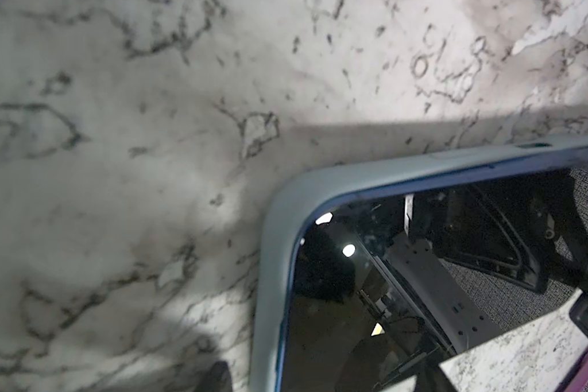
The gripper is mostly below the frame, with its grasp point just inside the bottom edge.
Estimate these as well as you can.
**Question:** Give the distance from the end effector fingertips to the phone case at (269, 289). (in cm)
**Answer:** 2.8 centimeters

